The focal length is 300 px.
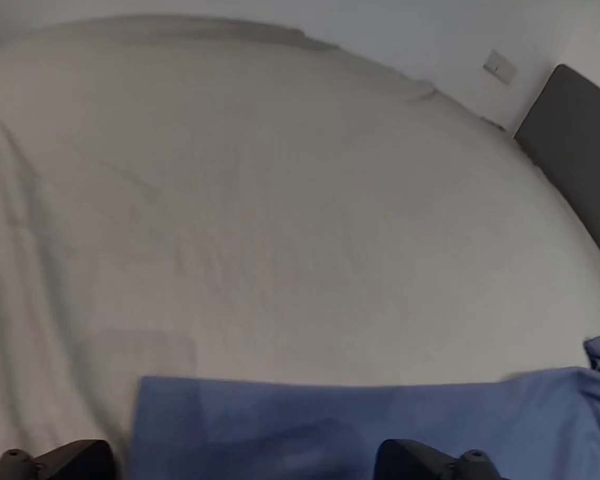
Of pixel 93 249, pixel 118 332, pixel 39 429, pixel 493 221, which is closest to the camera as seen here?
pixel 39 429

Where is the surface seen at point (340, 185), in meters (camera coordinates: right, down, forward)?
(0.032, -0.043, 0.235)

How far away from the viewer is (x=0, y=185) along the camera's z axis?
131 millimetres

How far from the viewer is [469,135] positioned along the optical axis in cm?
63.3

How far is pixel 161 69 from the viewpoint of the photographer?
335mm

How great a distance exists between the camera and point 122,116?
0.223 m

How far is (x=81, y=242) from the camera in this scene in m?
0.124

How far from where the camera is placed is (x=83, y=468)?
0.049m

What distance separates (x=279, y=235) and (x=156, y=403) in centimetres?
11.1

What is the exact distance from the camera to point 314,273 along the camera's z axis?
161 millimetres

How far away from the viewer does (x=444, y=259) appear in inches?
8.67

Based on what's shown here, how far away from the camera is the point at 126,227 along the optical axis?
5.53 inches

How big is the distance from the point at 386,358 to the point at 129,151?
21.2 centimetres

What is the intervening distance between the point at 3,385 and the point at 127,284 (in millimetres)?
72

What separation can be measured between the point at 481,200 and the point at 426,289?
24.3 centimetres

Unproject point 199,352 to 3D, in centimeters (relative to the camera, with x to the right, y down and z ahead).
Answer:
(-4.0, 4.5, 10.8)

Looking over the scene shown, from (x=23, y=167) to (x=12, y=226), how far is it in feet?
0.219

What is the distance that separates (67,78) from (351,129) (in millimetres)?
358

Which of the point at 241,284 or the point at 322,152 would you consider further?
the point at 322,152

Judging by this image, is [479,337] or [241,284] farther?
[479,337]

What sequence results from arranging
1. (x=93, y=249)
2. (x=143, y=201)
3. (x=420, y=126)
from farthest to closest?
(x=420, y=126) → (x=143, y=201) → (x=93, y=249)

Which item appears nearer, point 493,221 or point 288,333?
point 288,333

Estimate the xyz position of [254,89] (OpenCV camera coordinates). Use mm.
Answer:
(-47, -188, 343)
